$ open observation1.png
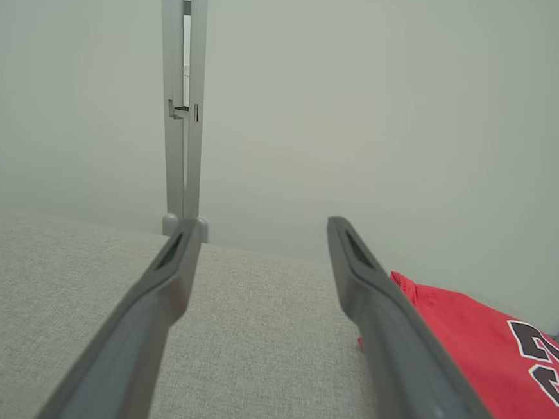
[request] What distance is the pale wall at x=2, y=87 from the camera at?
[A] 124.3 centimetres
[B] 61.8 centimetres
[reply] B
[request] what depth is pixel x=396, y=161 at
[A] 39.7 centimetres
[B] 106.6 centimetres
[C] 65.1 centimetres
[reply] C
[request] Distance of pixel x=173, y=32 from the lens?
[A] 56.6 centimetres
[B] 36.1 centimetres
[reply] A
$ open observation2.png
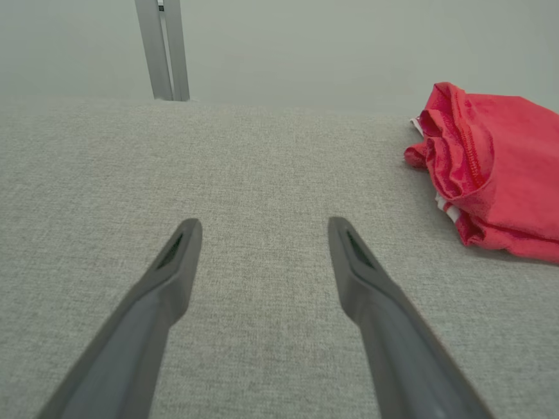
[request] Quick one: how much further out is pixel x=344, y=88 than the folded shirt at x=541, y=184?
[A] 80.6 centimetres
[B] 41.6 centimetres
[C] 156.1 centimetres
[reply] B
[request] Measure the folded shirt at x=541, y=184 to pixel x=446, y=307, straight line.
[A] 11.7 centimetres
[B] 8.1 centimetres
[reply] A
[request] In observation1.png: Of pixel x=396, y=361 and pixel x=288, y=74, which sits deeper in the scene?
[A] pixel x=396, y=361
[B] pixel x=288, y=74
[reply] B
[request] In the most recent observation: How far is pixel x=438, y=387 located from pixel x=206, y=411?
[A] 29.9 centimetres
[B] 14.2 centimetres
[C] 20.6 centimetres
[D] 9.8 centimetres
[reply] D
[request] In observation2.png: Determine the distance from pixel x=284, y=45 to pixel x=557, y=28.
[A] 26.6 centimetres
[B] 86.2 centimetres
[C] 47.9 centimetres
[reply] C
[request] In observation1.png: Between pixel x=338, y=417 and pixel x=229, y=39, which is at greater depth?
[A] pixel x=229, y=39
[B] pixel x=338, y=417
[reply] A
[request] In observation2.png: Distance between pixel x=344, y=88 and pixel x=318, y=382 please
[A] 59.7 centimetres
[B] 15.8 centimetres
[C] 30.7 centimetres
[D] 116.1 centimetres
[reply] A
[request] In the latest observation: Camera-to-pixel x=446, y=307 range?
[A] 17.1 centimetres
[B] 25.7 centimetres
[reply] A
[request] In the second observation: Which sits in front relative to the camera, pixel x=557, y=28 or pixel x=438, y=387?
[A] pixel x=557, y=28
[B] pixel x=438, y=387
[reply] B
